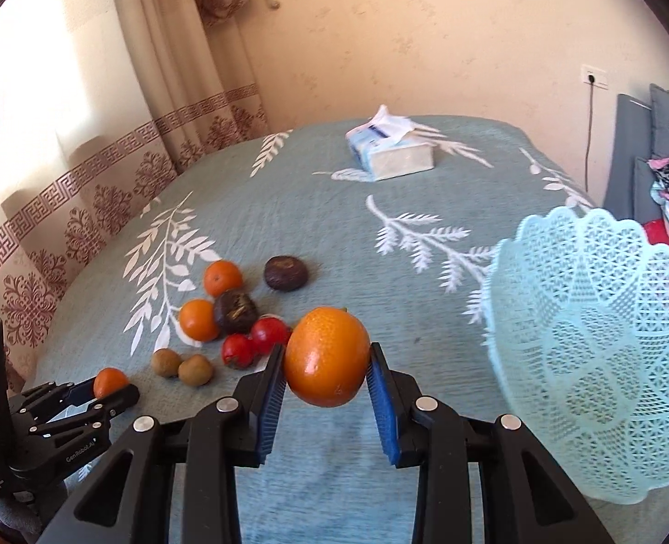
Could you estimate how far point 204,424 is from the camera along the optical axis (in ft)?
0.208

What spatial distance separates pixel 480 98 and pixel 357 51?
1.706 feet

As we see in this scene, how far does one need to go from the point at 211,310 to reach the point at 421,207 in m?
0.240

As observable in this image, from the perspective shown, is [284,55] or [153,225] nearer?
[153,225]

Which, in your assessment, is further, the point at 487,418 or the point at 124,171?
the point at 124,171

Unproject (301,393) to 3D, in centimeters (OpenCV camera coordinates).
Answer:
(-1.3, 4.7, 10.3)

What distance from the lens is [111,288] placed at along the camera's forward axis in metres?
0.315

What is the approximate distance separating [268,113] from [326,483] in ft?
4.169

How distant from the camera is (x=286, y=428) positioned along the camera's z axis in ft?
0.519

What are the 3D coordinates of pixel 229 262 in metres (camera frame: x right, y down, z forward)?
(-0.099, -0.009, 0.254)

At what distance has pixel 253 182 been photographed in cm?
44.8

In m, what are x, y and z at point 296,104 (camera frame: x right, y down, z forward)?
(-0.151, -0.704, 1.032)

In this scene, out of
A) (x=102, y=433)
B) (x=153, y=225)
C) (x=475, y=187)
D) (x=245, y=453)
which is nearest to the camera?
(x=245, y=453)

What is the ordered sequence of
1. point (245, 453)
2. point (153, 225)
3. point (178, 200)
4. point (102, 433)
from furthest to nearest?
point (178, 200)
point (153, 225)
point (102, 433)
point (245, 453)

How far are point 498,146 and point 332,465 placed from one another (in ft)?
1.641

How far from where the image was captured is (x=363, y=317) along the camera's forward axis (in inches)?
8.46

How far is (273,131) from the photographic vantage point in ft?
3.683

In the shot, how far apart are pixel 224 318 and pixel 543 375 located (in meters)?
0.236

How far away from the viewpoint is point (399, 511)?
10.5cm

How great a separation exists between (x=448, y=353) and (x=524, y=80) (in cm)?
123.9

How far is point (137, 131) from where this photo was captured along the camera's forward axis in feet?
1.606

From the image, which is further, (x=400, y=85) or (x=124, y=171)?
(x=400, y=85)

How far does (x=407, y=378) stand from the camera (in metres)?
0.093
